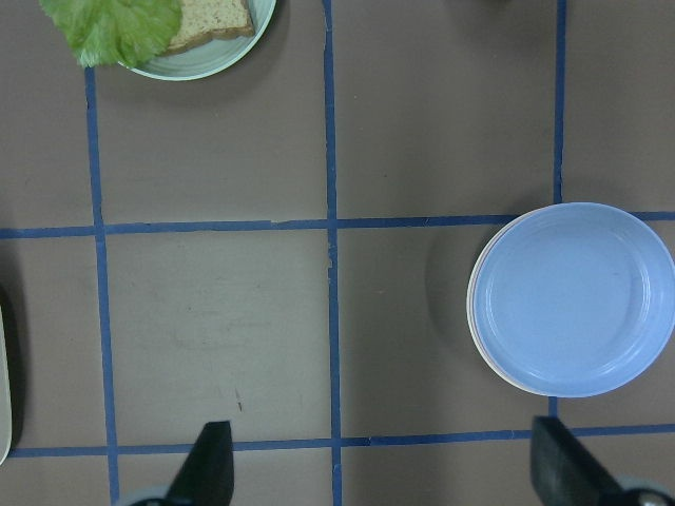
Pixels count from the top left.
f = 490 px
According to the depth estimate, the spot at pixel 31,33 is 49 centimetres from the camera.
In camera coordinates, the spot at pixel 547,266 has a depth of 52 centimetres.
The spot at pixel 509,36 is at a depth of 51 centimetres.
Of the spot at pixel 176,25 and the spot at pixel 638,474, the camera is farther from the spot at pixel 638,474.
